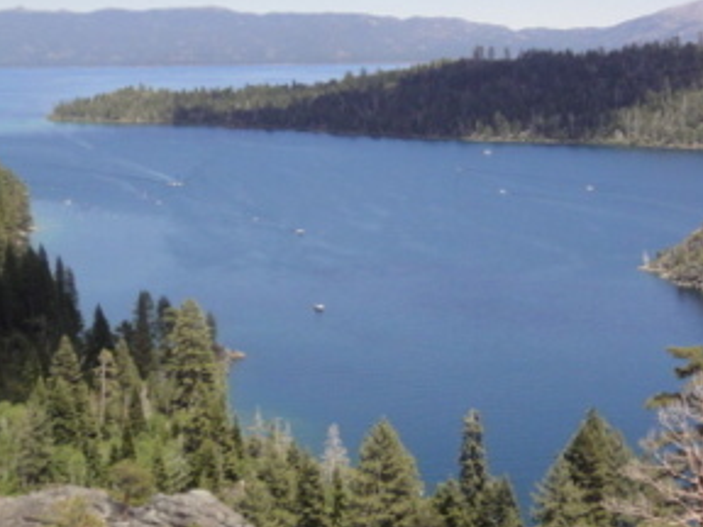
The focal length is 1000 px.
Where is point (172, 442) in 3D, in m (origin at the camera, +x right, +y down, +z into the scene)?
(-11.46, 11.41, 66.67)

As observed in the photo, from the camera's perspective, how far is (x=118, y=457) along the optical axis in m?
61.1

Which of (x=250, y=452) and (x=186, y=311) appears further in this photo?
(x=186, y=311)

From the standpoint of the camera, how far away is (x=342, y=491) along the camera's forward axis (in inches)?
2160

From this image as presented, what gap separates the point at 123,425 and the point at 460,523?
25064 millimetres

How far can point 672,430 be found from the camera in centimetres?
2104

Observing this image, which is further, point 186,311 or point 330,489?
point 186,311

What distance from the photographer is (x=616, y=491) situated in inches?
2131

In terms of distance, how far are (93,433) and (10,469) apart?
7143 mm

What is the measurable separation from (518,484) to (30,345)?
3992cm

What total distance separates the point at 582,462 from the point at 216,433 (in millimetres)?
22607

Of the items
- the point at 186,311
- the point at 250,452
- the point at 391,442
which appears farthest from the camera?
the point at 186,311

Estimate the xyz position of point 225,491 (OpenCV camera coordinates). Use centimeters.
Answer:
(-695, 1266, 5812)

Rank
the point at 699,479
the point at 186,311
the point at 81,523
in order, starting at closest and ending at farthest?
1. the point at 699,479
2. the point at 81,523
3. the point at 186,311

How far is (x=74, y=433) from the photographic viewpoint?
65374 mm

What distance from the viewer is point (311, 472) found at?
5549cm

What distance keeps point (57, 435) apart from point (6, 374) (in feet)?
40.9

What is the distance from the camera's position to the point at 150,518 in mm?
42792

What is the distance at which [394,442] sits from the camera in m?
52.5

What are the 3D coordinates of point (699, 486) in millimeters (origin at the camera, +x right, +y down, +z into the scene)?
(6472, 4115, 18712)

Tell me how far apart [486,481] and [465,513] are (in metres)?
4.46

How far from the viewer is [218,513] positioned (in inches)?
1723

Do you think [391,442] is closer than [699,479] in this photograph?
No
